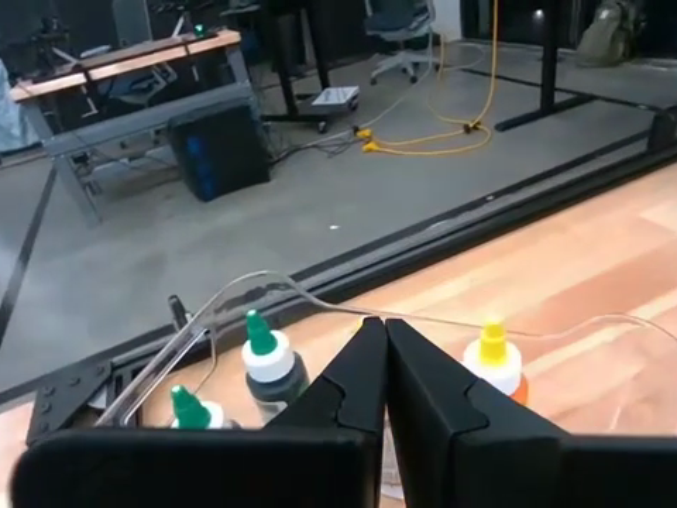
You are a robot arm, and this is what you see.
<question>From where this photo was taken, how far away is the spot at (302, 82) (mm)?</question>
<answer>~4076 mm</answer>
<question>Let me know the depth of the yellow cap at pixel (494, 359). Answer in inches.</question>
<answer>~8.6 in</answer>
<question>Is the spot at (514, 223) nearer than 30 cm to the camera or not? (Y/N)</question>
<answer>N</answer>
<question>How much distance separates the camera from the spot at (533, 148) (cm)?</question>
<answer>~253.3 cm</answer>
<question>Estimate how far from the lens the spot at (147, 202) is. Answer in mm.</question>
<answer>~2904 mm</answer>
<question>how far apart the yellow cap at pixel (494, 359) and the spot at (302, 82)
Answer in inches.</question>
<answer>~164.8 in</answer>
